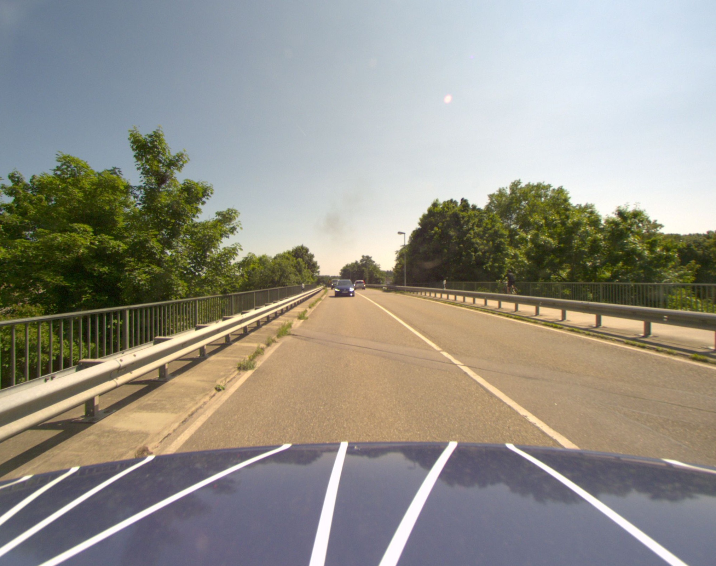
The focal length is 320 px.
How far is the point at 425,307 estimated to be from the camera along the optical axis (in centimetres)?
1612

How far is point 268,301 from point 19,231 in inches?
430

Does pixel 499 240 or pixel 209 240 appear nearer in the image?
pixel 209 240

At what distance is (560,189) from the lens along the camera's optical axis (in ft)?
152

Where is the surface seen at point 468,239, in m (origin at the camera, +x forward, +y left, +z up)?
(37.02, -12.39, 4.97)

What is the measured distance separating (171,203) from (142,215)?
5.32 ft

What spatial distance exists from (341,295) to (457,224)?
19.6 meters

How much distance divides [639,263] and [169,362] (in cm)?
2345

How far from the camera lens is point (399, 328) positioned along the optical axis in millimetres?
10146

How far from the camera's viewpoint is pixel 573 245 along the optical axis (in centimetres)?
2228

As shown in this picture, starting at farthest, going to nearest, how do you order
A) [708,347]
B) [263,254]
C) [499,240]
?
1. [263,254]
2. [499,240]
3. [708,347]

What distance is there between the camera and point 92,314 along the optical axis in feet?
26.6

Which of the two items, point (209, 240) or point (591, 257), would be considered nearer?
point (209, 240)

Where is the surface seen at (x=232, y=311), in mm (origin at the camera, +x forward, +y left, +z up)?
(10095, 4037, -913)

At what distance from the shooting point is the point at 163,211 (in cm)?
928

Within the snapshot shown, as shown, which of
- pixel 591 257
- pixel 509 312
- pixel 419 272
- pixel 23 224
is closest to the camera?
pixel 23 224

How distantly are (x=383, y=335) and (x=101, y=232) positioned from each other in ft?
27.4

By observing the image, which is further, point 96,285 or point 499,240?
point 499,240

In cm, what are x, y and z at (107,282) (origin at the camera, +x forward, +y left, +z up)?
(808, 653, 1)

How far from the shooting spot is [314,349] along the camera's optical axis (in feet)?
24.9

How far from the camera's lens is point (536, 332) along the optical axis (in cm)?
881

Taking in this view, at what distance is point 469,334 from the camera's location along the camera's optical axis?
28.8 ft

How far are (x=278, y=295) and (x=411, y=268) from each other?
34.0 metres
